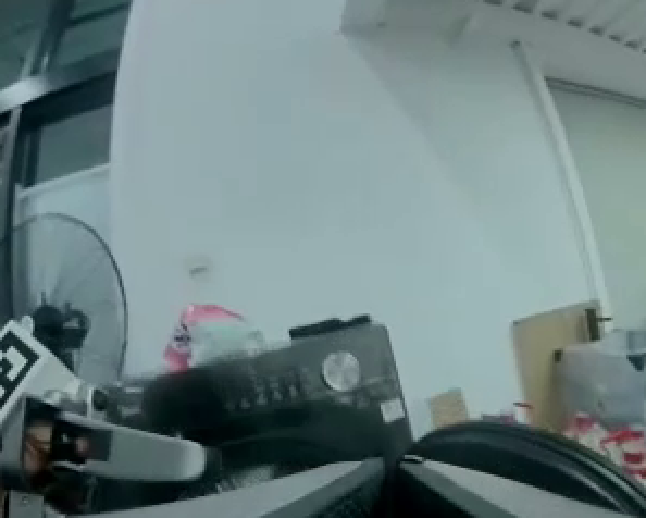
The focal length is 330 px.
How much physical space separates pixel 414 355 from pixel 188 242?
1090 mm

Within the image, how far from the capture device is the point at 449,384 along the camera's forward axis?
1.326 meters

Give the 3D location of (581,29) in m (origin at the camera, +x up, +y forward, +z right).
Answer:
(1.814, 1.738, 1.798)

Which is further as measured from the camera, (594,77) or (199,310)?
(594,77)

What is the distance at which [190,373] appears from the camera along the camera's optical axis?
55.5cm

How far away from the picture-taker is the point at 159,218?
1434 millimetres

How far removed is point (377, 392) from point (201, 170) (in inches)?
50.68

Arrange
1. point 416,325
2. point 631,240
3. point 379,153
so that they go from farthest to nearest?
point 631,240 > point 379,153 > point 416,325

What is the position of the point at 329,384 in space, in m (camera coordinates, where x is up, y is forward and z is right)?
(-0.216, 0.549, 0.006)

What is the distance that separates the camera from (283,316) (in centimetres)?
137.0

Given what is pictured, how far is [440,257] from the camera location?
144.3 centimetres

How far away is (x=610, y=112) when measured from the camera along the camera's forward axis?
76.85 inches

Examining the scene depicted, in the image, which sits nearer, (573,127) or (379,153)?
(379,153)

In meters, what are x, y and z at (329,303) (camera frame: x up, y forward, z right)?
(-0.187, 1.384, 0.025)

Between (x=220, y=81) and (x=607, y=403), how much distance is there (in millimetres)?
2341

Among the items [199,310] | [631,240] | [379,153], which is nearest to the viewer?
[199,310]

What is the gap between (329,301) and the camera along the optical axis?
1.386 metres

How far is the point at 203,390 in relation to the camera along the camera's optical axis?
0.548 meters

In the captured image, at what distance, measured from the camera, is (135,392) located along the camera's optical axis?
0.548 metres

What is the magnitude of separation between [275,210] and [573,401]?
1688 millimetres

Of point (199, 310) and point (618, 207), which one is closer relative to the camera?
point (199, 310)

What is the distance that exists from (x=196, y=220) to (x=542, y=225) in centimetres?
171.0

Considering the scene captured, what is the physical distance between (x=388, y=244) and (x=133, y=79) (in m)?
1.535
